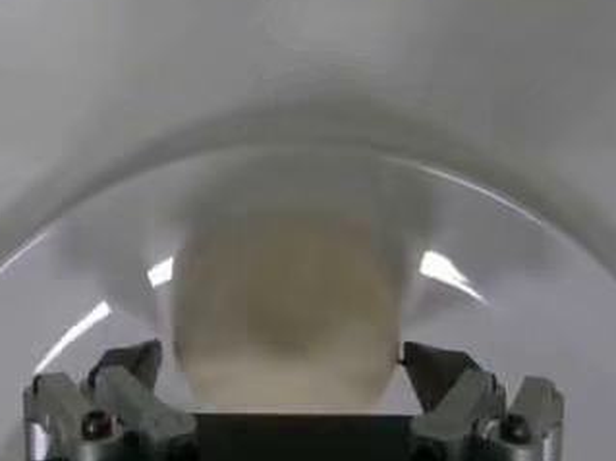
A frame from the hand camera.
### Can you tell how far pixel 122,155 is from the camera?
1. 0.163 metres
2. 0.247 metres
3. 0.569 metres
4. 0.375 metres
2. 0.247 metres

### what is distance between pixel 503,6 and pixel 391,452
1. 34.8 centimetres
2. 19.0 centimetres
2. 19.0 centimetres

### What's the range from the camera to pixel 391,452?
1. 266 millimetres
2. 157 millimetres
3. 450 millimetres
2. 157 millimetres

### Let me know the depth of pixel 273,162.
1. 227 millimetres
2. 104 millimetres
1. 227 millimetres

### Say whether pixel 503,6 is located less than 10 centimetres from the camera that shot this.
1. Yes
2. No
2. No

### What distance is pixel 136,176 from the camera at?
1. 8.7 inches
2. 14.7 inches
1. 8.7 inches

